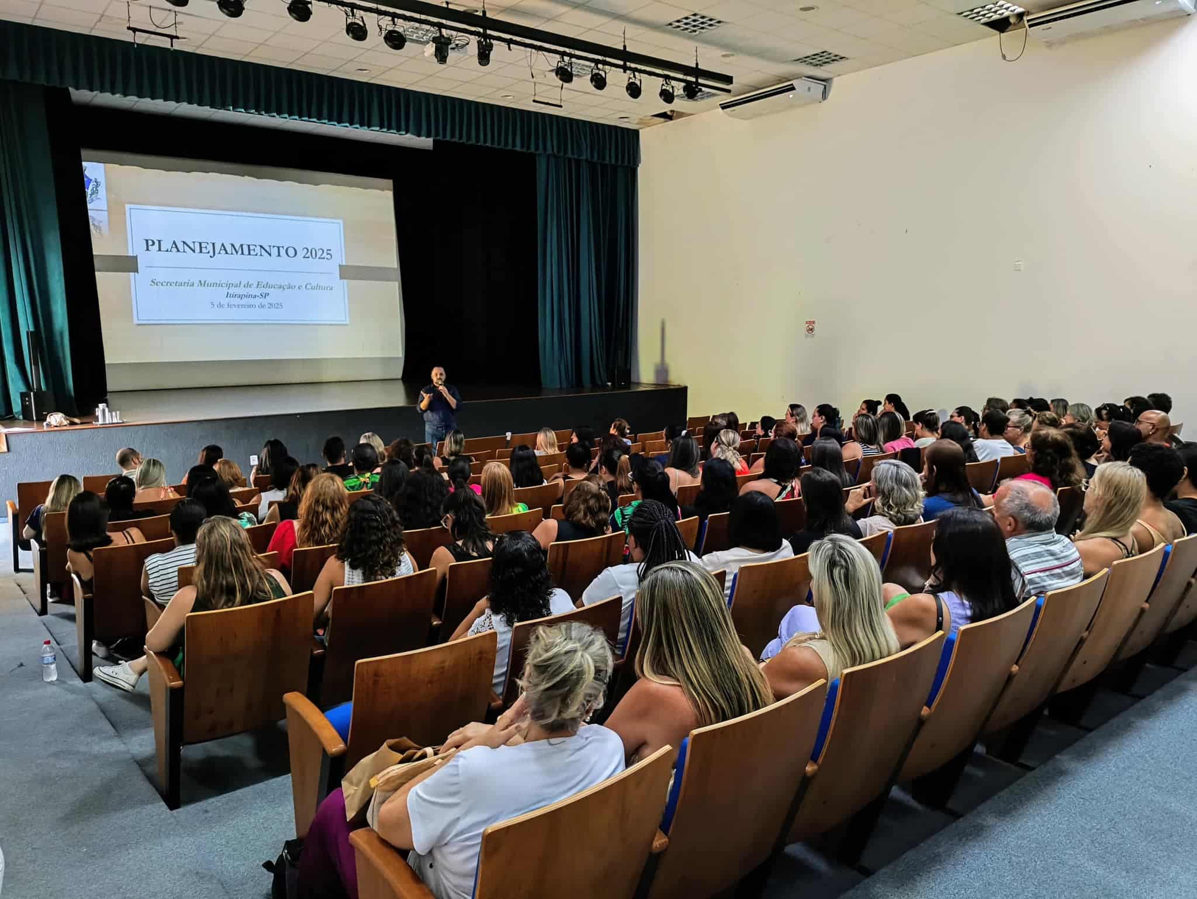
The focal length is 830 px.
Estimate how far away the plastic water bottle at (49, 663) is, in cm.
374.0
